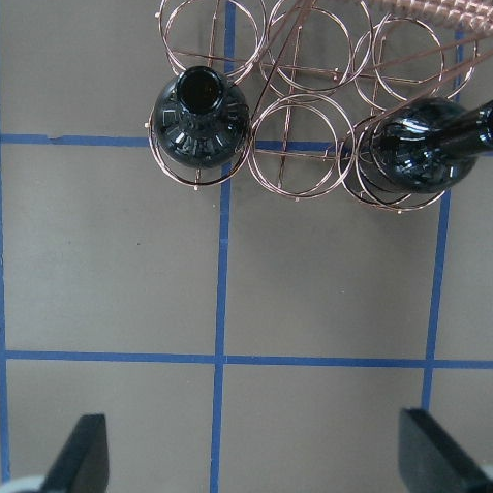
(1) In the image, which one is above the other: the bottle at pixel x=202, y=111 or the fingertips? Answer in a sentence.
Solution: The bottle at pixel x=202, y=111 appears above the fingertips in the image.
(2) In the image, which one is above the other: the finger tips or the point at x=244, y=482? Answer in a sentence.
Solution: The finger tips appear above the point at x=244, y=482 in the image.
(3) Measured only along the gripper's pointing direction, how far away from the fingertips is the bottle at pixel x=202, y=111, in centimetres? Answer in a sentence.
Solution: Counting only the direction the gripper points, the bottle at pixel x=202, y=111 is ahead of the jaw tips by 10.5 cm.
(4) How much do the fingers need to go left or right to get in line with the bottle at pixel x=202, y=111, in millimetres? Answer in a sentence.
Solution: The side-to-side move that centers the gripper on the bottle at pixel x=202, y=111 is 19 mm to the left.
